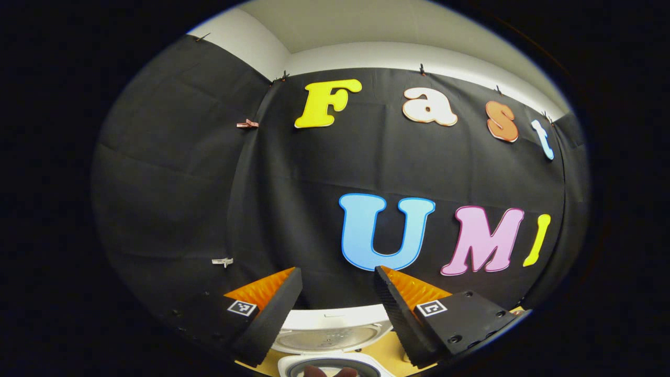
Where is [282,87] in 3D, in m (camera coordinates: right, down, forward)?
(-0.311, -0.684, 0.774)

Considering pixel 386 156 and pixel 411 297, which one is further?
pixel 386 156

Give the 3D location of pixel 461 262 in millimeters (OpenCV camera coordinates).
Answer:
(459, 298, 432)

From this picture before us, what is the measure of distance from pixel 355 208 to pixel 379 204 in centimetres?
8.6

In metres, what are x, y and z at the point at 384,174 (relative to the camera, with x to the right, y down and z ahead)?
(0.169, -0.063, 0.565)

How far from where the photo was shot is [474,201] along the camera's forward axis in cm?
45.9

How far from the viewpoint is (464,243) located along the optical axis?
0.44 meters

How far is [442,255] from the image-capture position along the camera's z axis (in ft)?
1.52

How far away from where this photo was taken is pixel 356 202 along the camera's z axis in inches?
22.41

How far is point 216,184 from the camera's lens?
597 millimetres

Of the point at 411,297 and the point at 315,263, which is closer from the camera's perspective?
the point at 411,297

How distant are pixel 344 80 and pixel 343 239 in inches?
33.28

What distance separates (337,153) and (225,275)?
0.82 metres

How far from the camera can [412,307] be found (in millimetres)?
67

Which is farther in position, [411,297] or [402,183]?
[402,183]

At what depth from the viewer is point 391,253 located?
1.682 feet

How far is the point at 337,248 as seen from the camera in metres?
0.56

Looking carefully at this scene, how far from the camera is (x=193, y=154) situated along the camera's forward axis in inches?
18.84

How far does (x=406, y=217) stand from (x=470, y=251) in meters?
0.32

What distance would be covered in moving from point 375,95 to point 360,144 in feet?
1.00

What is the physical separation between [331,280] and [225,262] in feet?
1.62
